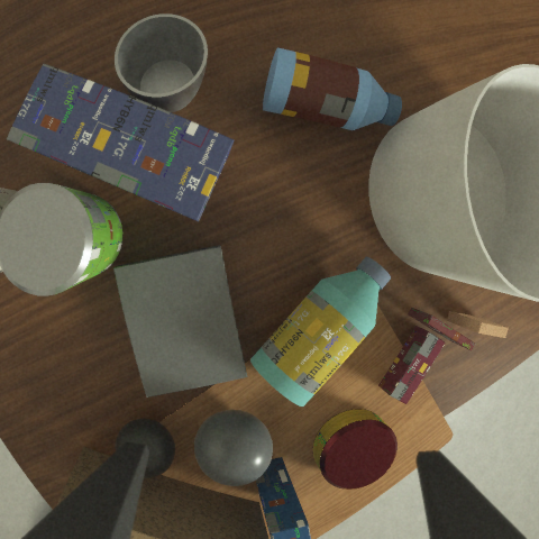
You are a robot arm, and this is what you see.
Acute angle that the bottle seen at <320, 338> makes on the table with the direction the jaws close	49°
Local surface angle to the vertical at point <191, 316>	90°
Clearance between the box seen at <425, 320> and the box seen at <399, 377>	0.5 cm
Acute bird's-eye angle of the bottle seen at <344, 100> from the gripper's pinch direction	8°
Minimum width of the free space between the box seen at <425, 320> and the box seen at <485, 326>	0.8 cm
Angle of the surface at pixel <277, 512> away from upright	0°
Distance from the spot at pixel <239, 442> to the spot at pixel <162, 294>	14.0 cm
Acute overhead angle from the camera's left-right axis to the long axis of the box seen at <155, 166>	24°
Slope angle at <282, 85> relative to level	29°
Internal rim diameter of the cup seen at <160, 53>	6.5 cm
